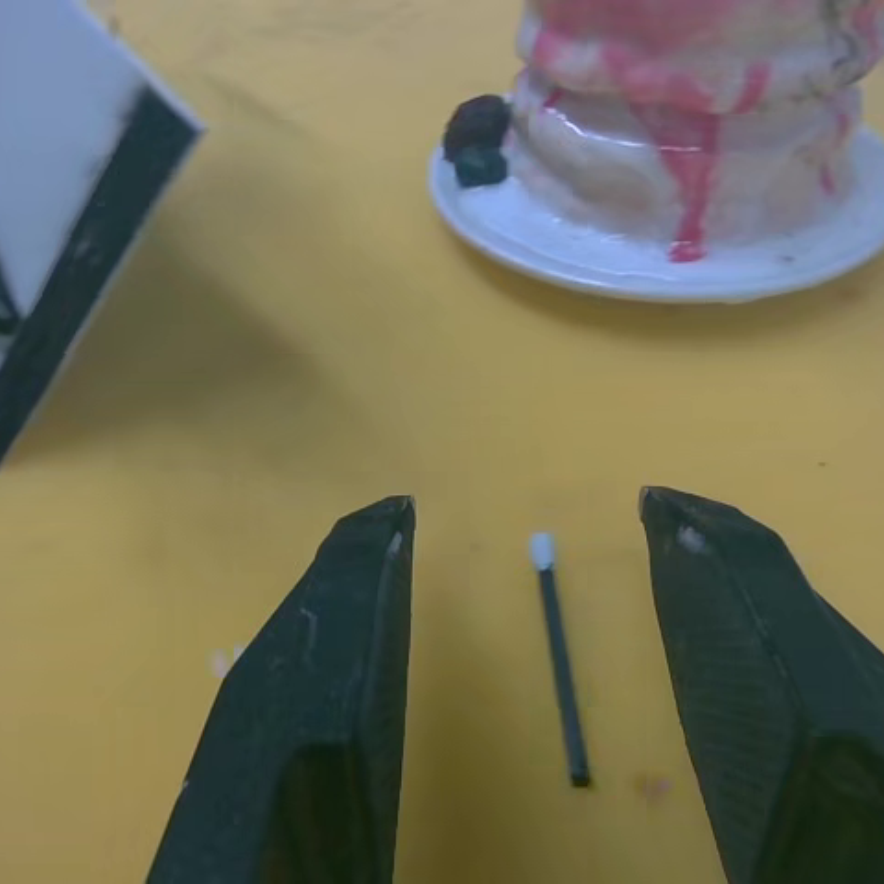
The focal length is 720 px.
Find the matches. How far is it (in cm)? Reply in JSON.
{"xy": [560, 649], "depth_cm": 11.0}
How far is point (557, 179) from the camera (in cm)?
16.7
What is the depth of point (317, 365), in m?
0.158
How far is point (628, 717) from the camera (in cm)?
10.3
